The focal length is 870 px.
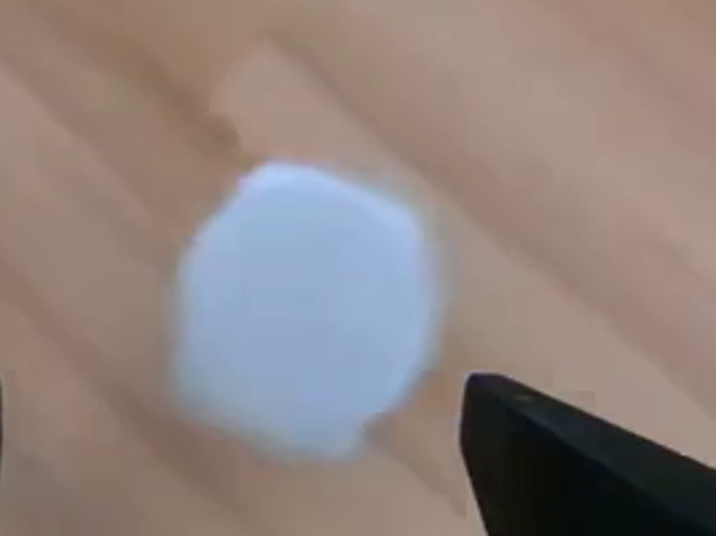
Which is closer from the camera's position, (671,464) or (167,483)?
(671,464)

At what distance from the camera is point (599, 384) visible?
0.227m

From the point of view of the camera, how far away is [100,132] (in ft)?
0.718

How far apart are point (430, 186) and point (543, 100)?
0.035 m

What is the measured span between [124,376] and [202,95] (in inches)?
2.94

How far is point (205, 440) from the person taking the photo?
0.709 ft

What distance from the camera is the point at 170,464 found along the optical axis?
21.5 cm

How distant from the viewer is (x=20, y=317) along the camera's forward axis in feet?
0.700

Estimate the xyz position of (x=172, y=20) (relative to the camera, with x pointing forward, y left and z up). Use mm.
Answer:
(223, 48, 65)

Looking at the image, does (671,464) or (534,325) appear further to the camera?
(534,325)

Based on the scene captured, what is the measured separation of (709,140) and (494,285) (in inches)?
2.45

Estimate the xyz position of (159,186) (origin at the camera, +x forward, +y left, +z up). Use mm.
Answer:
(220, 51, 21)

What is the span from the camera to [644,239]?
0.231 m

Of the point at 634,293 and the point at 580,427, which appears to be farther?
the point at 634,293

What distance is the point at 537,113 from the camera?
0.757 ft

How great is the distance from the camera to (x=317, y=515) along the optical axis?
0.218 metres

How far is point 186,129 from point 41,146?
38 mm

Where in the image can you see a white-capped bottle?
(307, 309)
